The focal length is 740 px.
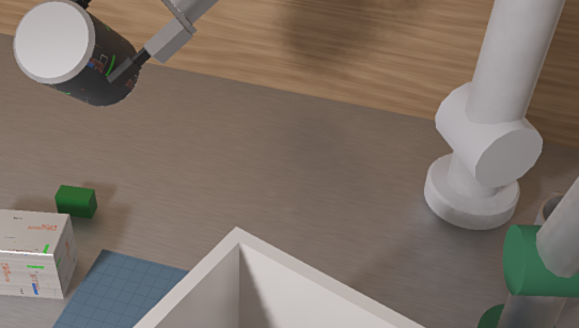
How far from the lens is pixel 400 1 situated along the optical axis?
3.433 feet

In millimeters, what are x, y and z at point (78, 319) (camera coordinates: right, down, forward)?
(-240, 177, 851)

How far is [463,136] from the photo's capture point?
92.4 cm

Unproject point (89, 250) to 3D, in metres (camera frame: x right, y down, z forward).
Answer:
(-0.249, 0.107, 0.929)

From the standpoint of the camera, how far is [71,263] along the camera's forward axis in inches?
35.01

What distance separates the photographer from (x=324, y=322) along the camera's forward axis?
0.65 m

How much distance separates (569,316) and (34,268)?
0.62 meters

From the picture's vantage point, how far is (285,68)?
1174mm

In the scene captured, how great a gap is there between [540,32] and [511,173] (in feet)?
0.66

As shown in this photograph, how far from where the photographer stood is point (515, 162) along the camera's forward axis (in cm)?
92.7

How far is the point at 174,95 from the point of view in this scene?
3.859ft

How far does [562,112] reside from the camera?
1.09 metres

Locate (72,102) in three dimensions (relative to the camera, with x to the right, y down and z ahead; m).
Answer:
(-0.336, -0.096, 1.152)

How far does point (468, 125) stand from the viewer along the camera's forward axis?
91.9 cm
